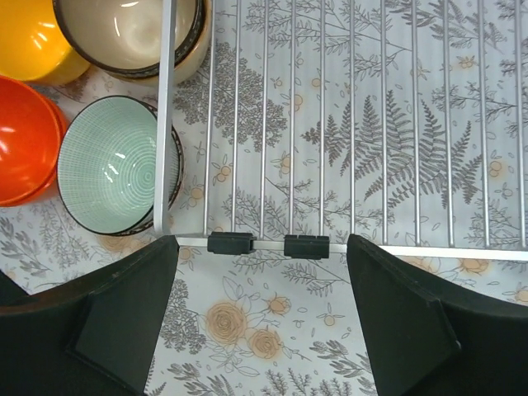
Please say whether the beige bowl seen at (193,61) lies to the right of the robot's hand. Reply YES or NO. NO
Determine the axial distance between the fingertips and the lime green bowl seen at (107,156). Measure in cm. 13.8
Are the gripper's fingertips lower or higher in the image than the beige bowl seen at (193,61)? lower
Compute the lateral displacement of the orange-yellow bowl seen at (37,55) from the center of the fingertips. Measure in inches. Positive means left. +9.2
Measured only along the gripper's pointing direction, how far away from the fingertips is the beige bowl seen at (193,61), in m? 0.184
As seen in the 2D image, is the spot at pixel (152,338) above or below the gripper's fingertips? below
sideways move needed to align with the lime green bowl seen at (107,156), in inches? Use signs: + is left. +5.6
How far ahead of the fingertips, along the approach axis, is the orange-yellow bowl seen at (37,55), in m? 0.245
